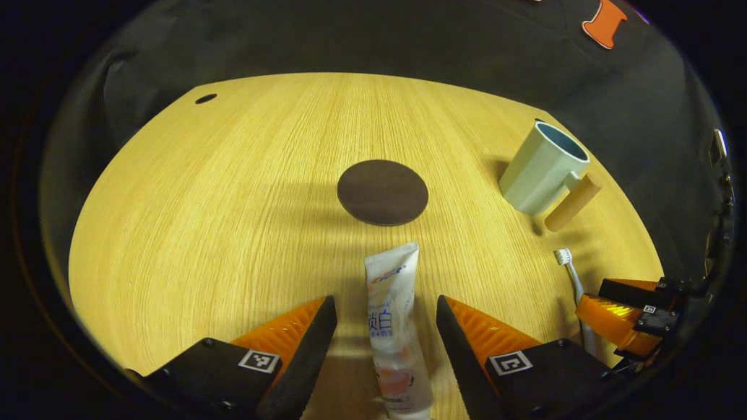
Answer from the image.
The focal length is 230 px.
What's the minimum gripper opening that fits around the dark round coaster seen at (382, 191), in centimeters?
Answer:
Maybe 8.6 centimeters.
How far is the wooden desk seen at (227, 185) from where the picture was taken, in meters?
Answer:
Estimated at 0.189 meters.
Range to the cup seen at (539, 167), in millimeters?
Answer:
About 189 millimeters from the camera.
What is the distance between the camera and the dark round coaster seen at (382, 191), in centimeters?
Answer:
21.4 centimeters from the camera.
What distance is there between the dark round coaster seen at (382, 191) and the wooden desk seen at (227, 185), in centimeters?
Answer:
My estimate is 15.6 centimeters.
